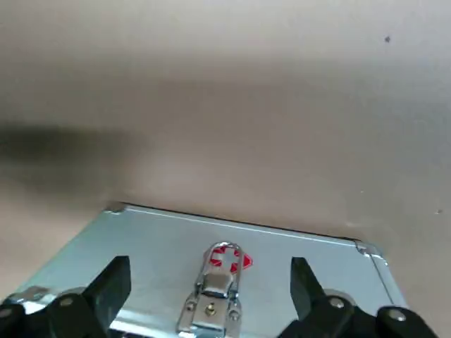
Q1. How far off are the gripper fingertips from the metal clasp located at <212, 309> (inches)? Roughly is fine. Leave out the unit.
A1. 1

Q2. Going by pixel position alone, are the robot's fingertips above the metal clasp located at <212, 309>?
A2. yes

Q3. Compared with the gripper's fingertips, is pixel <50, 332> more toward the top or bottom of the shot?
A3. bottom

